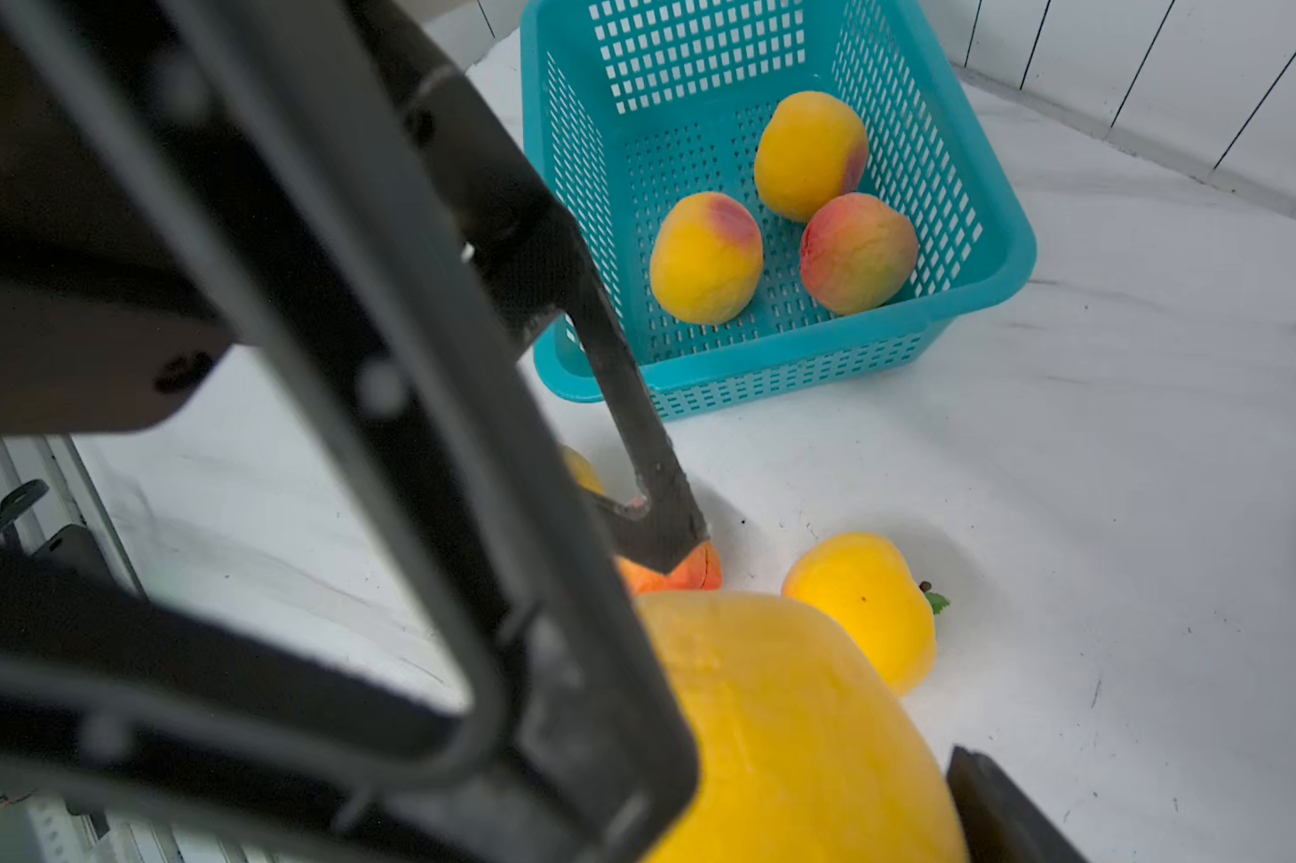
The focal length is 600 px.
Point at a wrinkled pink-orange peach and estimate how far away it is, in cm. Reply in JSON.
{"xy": [860, 238], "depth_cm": 35.7}
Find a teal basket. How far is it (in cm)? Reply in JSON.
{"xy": [671, 49], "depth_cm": 49.0}
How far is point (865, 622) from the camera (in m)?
0.272
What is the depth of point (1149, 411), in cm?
35.8
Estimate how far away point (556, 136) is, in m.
0.415
